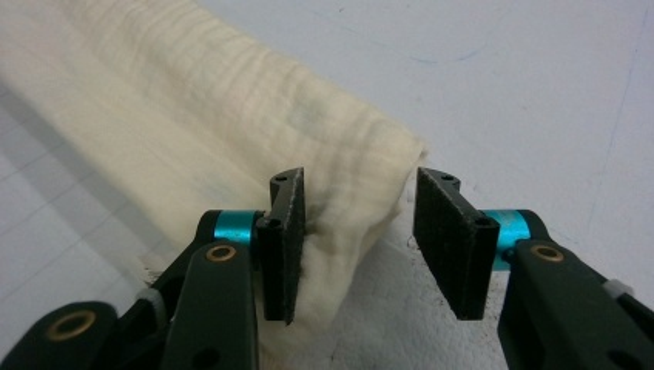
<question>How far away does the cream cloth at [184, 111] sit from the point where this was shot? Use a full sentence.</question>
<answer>From the lens, the cream cloth at [184, 111] is about 130 mm away.</answer>
